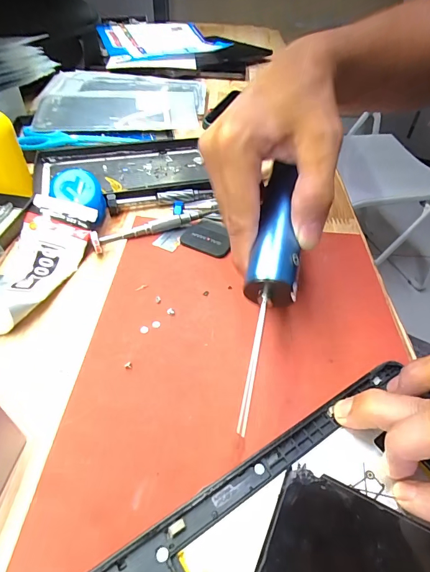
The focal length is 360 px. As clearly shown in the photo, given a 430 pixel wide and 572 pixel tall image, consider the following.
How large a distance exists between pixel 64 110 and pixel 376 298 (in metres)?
0.399

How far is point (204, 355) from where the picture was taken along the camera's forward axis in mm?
216

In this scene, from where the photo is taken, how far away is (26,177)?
0.321m

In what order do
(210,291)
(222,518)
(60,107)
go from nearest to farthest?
(222,518) < (210,291) < (60,107)

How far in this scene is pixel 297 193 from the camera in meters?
0.203

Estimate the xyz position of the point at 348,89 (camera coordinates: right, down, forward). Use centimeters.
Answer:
(9.2, -13.6, 24.7)

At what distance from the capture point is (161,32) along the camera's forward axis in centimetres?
71.4

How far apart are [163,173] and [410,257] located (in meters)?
1.289

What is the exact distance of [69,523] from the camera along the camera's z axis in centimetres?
15.2

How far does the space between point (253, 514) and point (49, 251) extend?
0.221 meters

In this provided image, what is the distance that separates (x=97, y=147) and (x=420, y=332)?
1217mm

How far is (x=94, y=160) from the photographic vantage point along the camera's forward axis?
1.246 ft

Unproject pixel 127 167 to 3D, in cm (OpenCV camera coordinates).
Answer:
(-9.1, -12.2, 36.9)

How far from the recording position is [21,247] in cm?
26.6

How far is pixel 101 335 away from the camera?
22.0 cm

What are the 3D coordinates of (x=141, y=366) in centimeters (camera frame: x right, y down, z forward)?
(-4.3, 4.7, 20.8)

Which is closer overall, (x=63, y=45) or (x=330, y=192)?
(x=330, y=192)

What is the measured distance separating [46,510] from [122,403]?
55mm

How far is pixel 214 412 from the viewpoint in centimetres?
19.2

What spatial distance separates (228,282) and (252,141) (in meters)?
0.100

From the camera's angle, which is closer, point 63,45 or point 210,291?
point 210,291

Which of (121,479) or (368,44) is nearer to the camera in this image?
(121,479)

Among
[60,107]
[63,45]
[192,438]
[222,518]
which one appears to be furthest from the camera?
[63,45]
